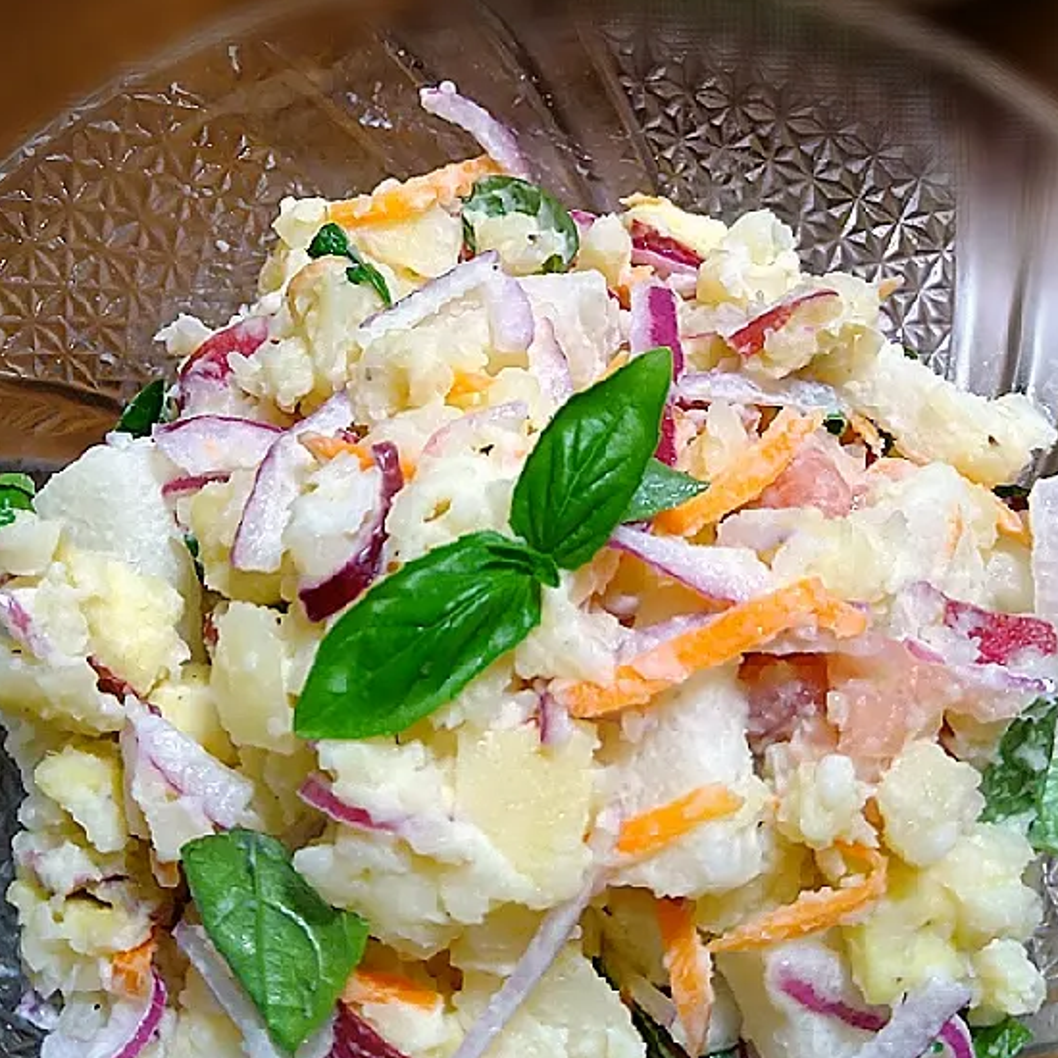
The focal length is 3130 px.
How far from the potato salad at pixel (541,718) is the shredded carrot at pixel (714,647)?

2.1cm.

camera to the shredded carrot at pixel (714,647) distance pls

35.3cm.

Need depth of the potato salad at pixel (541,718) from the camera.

35.3cm.

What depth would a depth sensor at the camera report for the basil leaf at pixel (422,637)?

34.5cm.

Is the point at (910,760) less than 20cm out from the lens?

No.

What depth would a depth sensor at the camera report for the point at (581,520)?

35.0cm.

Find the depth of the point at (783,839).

35.9cm.

